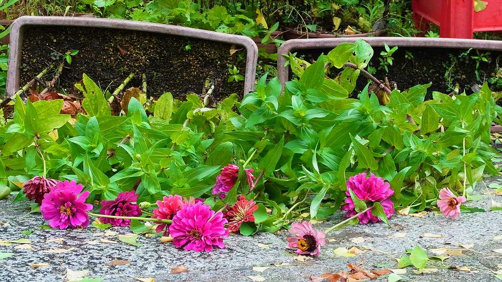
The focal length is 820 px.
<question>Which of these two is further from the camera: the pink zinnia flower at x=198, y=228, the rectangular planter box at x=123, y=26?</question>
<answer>The rectangular planter box is more distant.</answer>
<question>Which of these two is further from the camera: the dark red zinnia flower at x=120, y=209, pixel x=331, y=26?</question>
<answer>Pixel x=331, y=26 is more distant.</answer>
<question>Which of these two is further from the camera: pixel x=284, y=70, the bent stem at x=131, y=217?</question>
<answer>Pixel x=284, y=70 is more distant.</answer>
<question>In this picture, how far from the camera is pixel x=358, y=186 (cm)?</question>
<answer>About 140.1cm.</answer>
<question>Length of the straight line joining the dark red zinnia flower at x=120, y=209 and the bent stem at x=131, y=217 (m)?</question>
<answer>Looks like 0.044m.</answer>
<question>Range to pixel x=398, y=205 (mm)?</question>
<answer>It's 1492mm away.</answer>
